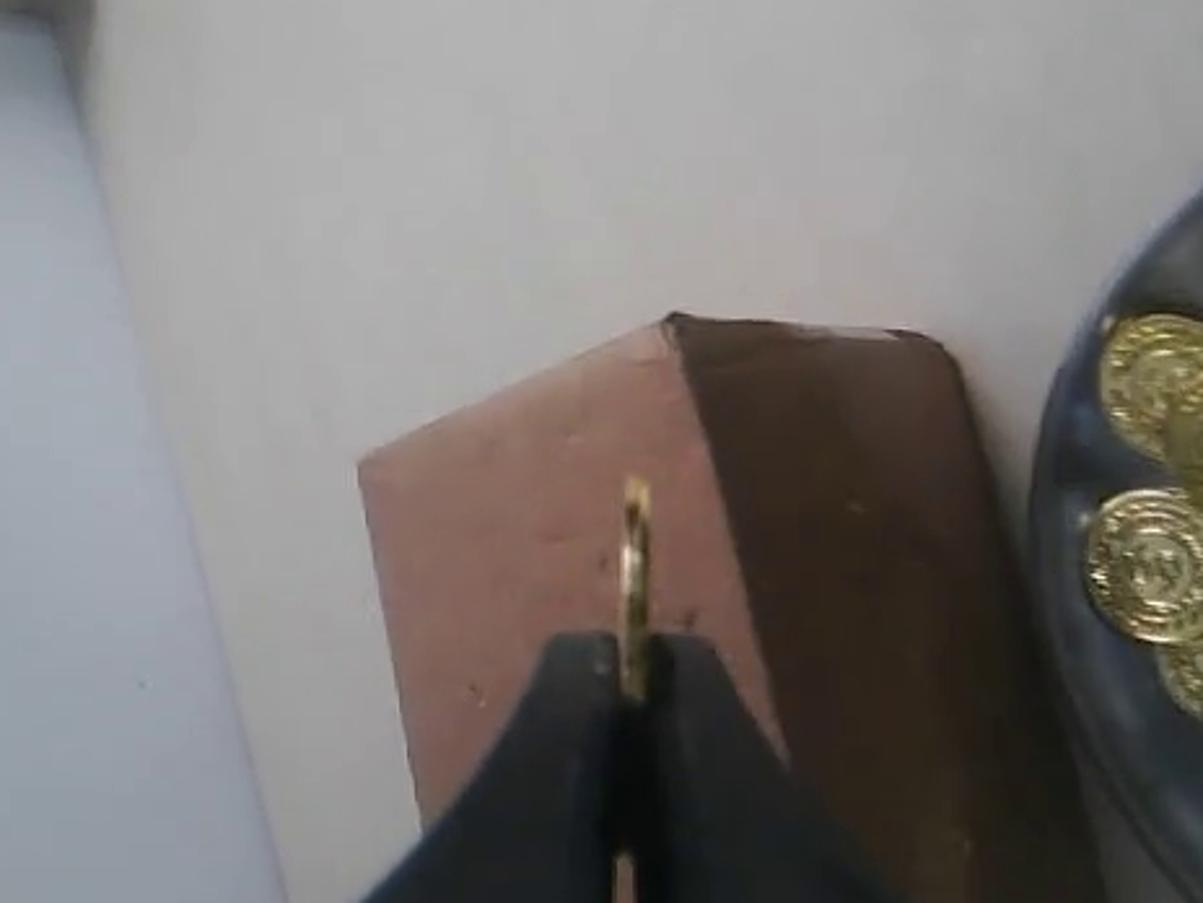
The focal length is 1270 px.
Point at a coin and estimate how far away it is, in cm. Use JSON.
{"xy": [1155, 354], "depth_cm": 29.5}
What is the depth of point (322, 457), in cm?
57.7
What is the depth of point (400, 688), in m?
0.349
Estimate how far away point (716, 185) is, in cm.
40.6
